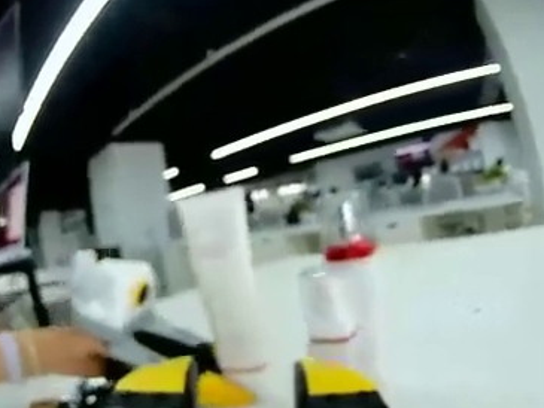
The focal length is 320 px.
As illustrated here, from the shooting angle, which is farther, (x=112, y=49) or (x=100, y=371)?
(x=112, y=49)

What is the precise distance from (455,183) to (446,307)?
117.96 inches

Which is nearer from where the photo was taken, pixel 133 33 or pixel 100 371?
pixel 100 371

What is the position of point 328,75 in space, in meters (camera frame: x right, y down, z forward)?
(0.762, -1.704, 3.906)

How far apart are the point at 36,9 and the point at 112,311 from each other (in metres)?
2.875

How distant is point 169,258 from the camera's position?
143.06 inches

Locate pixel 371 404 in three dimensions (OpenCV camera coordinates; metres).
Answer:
(0.029, 0.055, 0.073)

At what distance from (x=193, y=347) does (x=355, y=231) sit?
19.5 cm

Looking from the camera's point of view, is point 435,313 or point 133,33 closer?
point 435,313

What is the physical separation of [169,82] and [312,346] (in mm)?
3848

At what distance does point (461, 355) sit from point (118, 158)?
4.772m

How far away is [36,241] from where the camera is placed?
4.067 metres

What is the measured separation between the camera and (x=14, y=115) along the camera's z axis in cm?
59.0

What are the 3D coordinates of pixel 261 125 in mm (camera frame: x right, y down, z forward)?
(-156, -1251, 4956)

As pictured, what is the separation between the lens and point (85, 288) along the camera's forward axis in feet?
0.777

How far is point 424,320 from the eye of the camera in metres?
0.349

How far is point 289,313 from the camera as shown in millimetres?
500

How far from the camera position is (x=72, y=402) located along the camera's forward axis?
232 mm

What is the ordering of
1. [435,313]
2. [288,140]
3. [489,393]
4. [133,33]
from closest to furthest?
[489,393]
[435,313]
[133,33]
[288,140]

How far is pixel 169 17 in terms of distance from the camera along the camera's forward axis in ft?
8.291

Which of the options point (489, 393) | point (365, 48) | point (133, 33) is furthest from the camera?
point (365, 48)

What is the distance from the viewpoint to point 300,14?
2.532 meters

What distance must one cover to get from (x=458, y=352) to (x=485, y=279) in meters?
0.255
